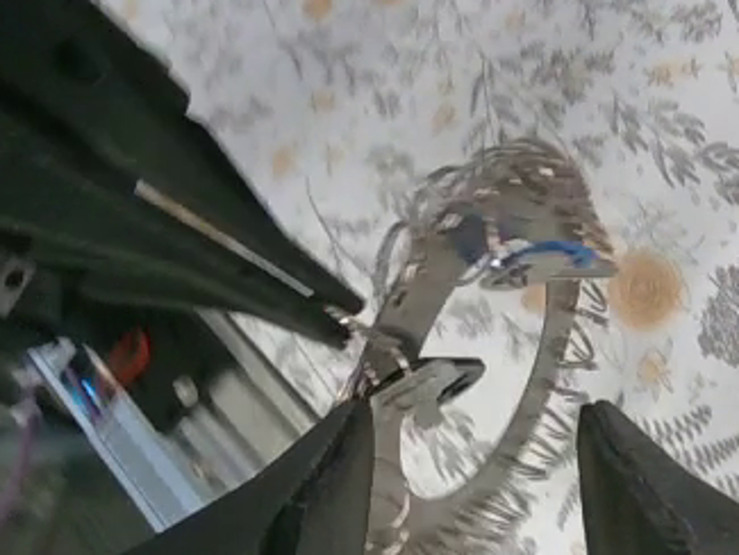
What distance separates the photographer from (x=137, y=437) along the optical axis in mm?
605

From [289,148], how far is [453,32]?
0.128m

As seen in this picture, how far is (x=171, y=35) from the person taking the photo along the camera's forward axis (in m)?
0.651

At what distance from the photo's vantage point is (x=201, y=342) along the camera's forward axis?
58.5 centimetres

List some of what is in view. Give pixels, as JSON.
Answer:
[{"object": "keyring", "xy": [508, 169]}]

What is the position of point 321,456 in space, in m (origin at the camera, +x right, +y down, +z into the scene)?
(-0.006, 0.023, 0.115)

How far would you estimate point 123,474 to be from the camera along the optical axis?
604 mm

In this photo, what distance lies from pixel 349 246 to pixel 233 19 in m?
0.192

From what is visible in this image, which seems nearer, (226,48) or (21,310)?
(21,310)

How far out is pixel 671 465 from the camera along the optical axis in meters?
0.106

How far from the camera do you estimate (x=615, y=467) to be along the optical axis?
0.106 metres

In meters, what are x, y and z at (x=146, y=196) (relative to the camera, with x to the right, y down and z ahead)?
(-0.046, -0.017, 0.195)

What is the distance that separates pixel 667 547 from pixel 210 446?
0.516m

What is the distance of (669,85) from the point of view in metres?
0.465

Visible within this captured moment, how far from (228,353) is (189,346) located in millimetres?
26

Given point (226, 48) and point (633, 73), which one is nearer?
point (633, 73)

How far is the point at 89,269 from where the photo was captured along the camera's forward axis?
0.233 m

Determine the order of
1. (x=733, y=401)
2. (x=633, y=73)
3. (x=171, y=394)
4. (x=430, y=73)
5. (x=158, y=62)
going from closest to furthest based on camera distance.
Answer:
(x=158, y=62), (x=733, y=401), (x=633, y=73), (x=430, y=73), (x=171, y=394)
